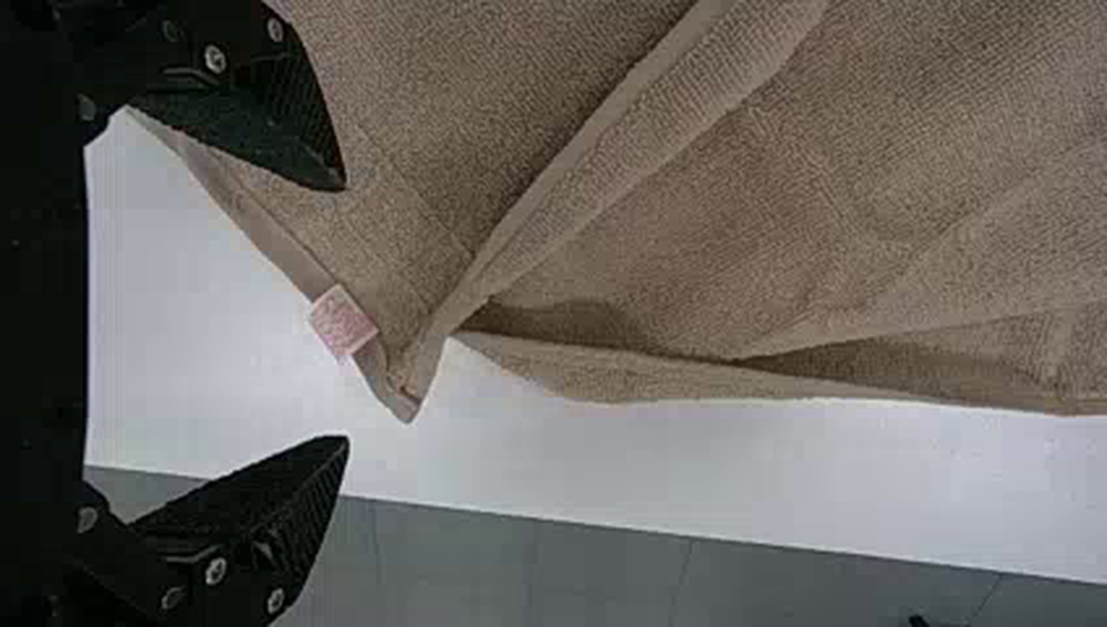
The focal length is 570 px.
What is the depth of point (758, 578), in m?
1.50
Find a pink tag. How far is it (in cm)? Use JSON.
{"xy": [343, 322], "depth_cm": 24.1}
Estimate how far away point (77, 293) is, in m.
0.10
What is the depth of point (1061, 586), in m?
1.45
